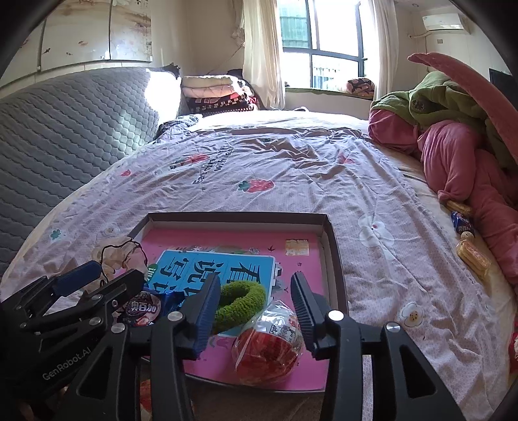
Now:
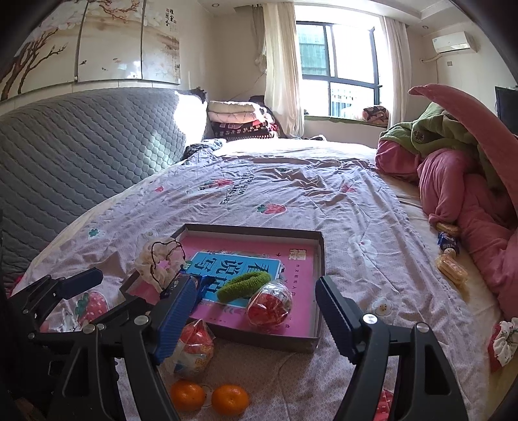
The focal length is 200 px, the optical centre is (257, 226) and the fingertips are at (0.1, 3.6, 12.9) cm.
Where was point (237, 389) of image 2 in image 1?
out of view
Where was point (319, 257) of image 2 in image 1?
[328, 250]
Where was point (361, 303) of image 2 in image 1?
[390, 314]
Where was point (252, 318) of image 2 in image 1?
[245, 377]
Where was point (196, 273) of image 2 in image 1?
[162, 283]
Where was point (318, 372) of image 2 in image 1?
out of view
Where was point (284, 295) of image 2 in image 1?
[291, 330]
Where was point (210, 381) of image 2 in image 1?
out of view
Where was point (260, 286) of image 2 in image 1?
[251, 315]
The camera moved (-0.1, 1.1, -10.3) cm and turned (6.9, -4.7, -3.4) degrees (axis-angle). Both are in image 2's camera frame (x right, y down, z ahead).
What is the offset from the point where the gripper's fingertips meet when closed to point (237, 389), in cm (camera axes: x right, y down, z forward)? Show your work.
Match in image 1: out of view, so can't triangulate
Estimated depth ≈ 15.2 cm
Right of the camera ≈ -2.0 cm
Down from the camera ≈ 16.5 cm
From the fingertips = (right, down, depth) − fingertips = (-2.0, 16.5, 15.2) − (0.1, 3.6, 12.9) = (-2.1, 12.9, 2.3) cm
Between the fingers? no
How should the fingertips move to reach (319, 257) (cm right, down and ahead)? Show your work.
Match in image 1: (328, 250)
Lens distortion: small
Without the rotation = (328, 250) rotated by (-6.9, 4.7, 3.4) degrees = (347, 281)
Disparity in x = 347 − 319 = 28 px
Pixels from centre = 347 − 257 = 90 px
Depth = (focal length × move right − pixels from centre × move ahead) ÷ disparity = (200 × (-0.1) − 90 × (-10.3)) ÷ 28 = (-20 − (-927)) ÷ 28 = 907 ÷ 28 = 32.4 cm
Right of the camera ≈ 10.6 cm
Down from the camera ≈ 5.2 cm
From the fingertips = (right, down, depth) − fingertips = (10.6, 5.2, 32.4) − (0.1, 3.6, 12.9) = (10.5, 1.6, 19.5) cm
Between the fingers? no
